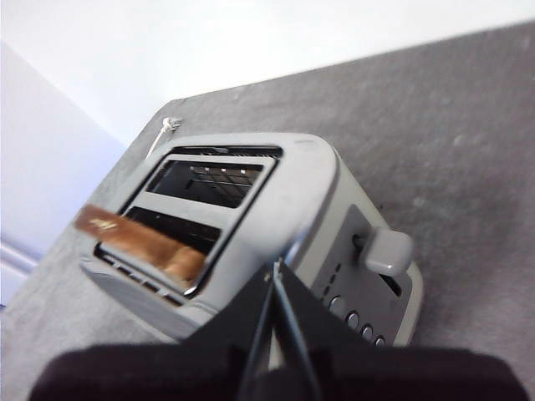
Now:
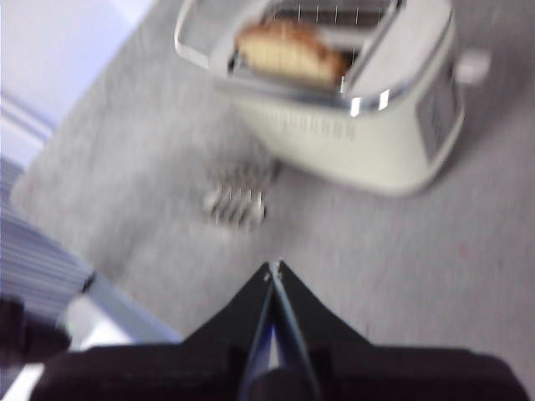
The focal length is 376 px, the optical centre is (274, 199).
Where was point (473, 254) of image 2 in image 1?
out of view
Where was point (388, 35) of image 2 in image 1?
[254, 215]
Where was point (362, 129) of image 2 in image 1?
hidden
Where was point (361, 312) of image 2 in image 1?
out of view
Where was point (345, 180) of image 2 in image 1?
hidden
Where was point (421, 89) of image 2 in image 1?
hidden
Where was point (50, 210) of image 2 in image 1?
out of view
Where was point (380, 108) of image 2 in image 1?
hidden
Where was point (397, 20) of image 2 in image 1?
[268, 192]
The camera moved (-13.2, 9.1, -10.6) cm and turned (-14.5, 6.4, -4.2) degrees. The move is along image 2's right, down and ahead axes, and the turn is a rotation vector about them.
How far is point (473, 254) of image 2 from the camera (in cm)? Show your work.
Same point in image 1: out of view, so can't triangulate
Depth by eye: about 38.3 cm
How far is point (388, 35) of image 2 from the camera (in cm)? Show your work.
Same point in image 1: (254, 215)
Lens distortion: small
Without the rotation = (254, 215) rotated by (14.5, -6.4, 4.2) degrees = (213, 115)
Shift in x = 213 - 388 = -175 px
Pixels from centre = 213 - 274 = -61 px
Depth = (focal length * move right - pixels from centre * move ahead) / shift = (376 * (-13.2) - (-61) * (-10.6)) / (-175) = (-4963.2 - 646.6) / (-175) = -5609.8 / (-175) = 32.1 cm
